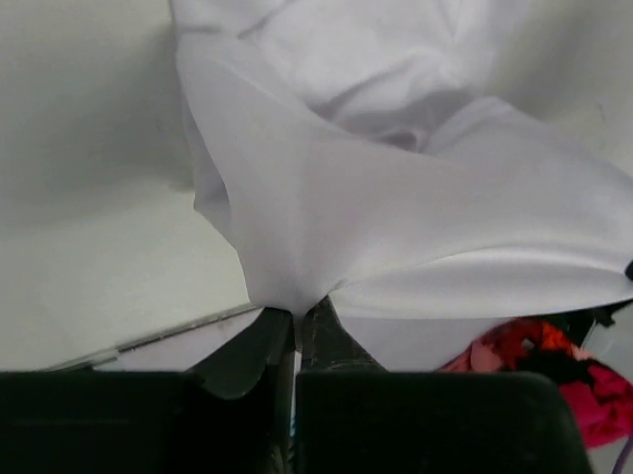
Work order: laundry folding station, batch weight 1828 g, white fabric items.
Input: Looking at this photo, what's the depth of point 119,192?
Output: About 266 millimeters from the camera.
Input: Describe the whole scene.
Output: A black gripper at the bottom of the view is pinching a piece of white fabric and stretching part of it over a pale surface. The cloth has soft folds and runs off toward the right side. A heap of red, pink and black material can be seen in the lower right.
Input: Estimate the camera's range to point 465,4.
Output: Approximately 273 millimeters.
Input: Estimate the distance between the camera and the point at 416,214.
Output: Maybe 170 millimeters.
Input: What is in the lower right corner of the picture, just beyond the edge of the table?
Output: It looks like a pile of red, pink and black fabric.
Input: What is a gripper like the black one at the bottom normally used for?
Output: It is used for grasping, holding and moving objects.
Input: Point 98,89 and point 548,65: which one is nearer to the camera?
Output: Point 98,89 sits closer.
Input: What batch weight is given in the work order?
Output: The batch weight is 1828 g.
